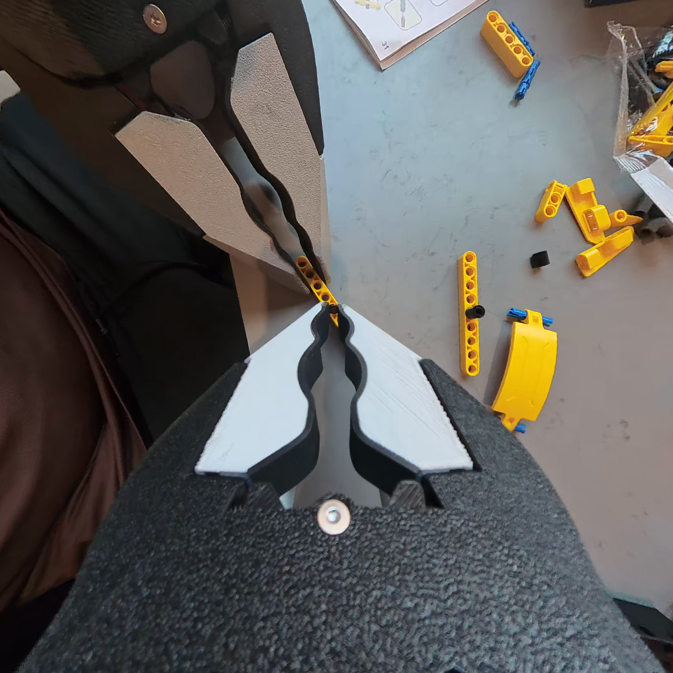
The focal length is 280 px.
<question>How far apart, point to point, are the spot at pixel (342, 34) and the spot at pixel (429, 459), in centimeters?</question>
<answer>24.2 centimetres.</answer>
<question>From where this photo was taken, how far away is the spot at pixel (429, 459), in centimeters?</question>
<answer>6.6 centimetres.</answer>
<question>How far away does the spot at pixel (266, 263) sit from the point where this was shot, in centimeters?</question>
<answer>13.8 centimetres.</answer>
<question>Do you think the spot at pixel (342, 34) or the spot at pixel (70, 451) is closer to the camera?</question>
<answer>The spot at pixel (342, 34).</answer>
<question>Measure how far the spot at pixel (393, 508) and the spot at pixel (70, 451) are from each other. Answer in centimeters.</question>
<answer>27.3 centimetres.</answer>
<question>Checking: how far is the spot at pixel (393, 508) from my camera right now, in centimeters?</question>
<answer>5.7 centimetres.</answer>
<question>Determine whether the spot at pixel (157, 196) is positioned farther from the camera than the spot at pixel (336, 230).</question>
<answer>No.</answer>
